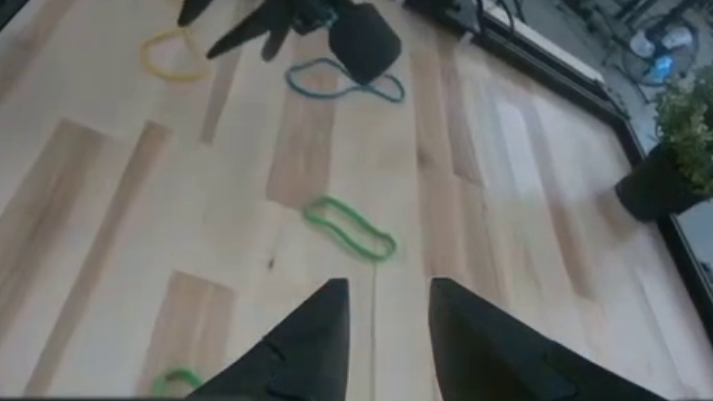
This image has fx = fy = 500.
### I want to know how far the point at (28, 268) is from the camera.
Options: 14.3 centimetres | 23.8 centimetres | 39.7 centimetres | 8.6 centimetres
23.8 centimetres

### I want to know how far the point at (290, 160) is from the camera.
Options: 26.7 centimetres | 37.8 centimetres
37.8 centimetres

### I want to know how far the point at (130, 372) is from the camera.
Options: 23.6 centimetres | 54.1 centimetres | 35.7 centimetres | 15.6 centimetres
23.6 centimetres

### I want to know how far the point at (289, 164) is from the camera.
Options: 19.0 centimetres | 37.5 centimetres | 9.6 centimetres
37.5 centimetres

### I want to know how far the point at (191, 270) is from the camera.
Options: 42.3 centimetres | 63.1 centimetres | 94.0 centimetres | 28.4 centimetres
28.4 centimetres

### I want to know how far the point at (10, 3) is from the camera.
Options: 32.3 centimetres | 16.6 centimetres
32.3 centimetres

